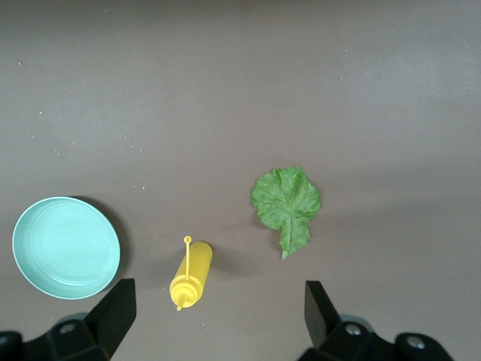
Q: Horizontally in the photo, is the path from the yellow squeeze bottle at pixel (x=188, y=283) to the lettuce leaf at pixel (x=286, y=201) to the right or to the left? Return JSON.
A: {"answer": "right"}
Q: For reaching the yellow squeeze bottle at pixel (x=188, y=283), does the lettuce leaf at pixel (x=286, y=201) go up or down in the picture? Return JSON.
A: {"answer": "down"}
